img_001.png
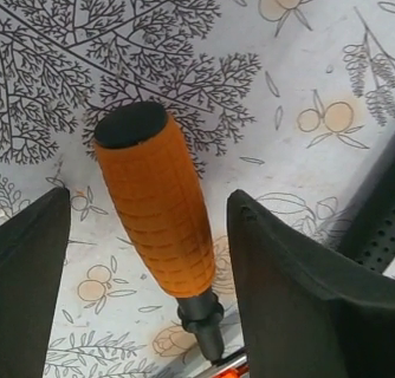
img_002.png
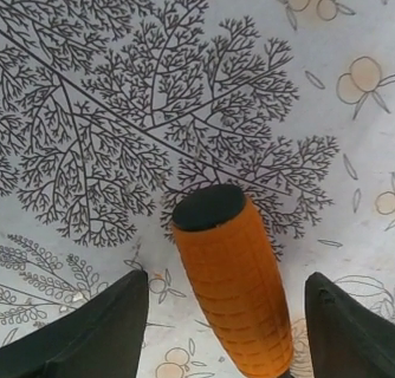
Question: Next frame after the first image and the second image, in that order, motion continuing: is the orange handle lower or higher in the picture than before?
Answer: lower

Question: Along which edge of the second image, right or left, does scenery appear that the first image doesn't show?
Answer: left

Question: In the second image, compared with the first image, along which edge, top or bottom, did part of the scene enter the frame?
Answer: top

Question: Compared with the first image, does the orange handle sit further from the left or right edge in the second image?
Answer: left

